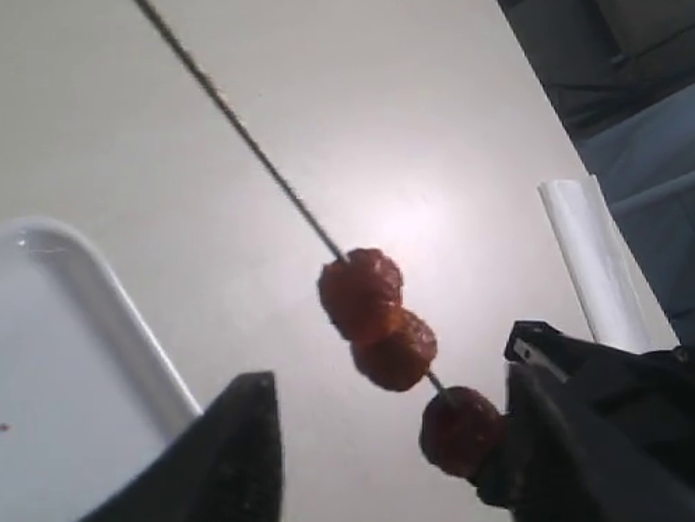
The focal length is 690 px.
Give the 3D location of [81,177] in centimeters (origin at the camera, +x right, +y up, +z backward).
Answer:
(-13.4, 4.3, -35.5)

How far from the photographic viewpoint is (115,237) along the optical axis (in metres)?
0.358

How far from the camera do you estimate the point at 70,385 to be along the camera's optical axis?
12.36 inches

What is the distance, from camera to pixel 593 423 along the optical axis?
0.095 meters

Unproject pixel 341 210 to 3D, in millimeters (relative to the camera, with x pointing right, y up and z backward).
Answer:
(-4, 37, -499)

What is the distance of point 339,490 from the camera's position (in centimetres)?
40.7

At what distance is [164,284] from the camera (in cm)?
36.9

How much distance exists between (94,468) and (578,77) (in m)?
3.572

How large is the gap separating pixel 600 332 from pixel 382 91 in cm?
36.5

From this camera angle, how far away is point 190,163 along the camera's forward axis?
0.411 m

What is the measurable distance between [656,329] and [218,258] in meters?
0.680

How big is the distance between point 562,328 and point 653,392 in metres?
0.455

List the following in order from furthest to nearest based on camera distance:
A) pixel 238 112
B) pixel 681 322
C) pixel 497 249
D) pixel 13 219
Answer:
pixel 681 322 → pixel 497 249 → pixel 238 112 → pixel 13 219

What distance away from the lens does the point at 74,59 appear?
377 millimetres

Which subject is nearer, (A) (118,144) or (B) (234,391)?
(B) (234,391)

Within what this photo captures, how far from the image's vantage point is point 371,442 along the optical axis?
43.9 cm

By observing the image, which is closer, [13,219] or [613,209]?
[13,219]
